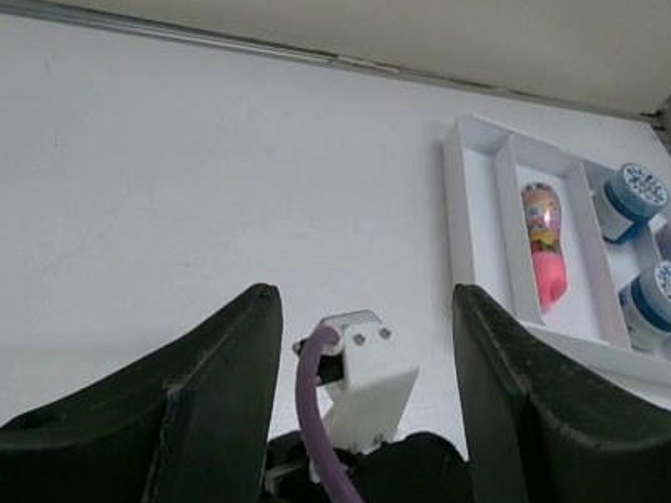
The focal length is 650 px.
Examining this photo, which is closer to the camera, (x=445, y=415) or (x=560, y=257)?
(x=445, y=415)

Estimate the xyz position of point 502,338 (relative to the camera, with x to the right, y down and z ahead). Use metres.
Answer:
(0.027, 0.014, 0.104)

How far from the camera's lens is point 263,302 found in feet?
0.434

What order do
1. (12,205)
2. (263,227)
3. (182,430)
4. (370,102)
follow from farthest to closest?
(370,102) > (263,227) > (12,205) > (182,430)

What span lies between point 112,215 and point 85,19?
24.1 centimetres

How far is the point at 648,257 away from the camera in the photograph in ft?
2.293

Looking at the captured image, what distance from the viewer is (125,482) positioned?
2.60 inches

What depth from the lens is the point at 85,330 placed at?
456 mm

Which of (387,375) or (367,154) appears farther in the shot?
(367,154)

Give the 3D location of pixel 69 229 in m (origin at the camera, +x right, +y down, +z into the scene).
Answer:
(-0.196, -0.017, 0.497)

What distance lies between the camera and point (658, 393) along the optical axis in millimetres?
607

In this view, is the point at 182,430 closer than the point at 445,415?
Yes

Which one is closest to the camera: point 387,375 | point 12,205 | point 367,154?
point 387,375

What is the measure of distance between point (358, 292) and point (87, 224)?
0.219m

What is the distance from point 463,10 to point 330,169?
0.915ft

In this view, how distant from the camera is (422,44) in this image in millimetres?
775

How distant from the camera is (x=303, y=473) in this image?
0.998 ft

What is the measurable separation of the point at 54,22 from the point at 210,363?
62.2 centimetres

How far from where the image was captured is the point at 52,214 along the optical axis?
500 millimetres

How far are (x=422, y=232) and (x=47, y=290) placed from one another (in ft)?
1.069

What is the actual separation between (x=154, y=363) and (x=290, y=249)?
0.459 metres

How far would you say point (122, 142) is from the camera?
0.563 meters

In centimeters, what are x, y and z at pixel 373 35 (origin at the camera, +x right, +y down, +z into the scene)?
(4.5, -25.2, 74.9)
